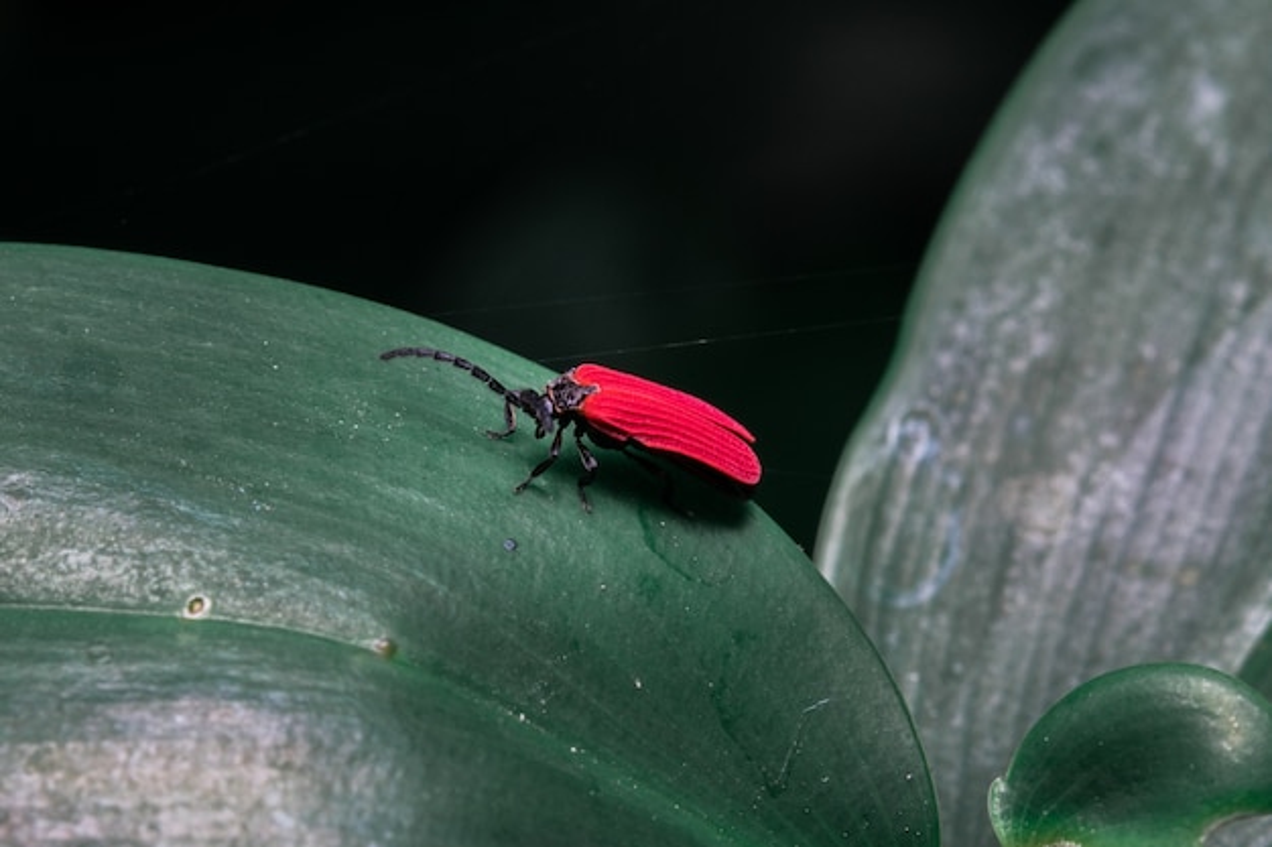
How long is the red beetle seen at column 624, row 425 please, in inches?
Roughly 0.6 in.
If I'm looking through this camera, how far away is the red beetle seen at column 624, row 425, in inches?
About 3.0 in.
